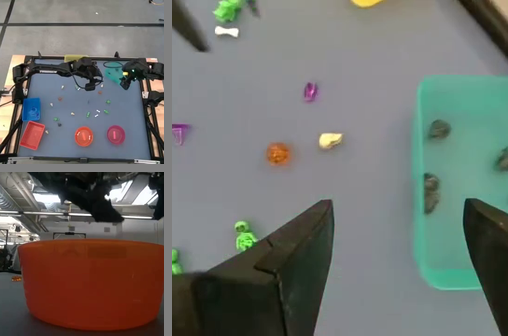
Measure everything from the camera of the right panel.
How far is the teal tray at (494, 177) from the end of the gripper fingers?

248 mm.

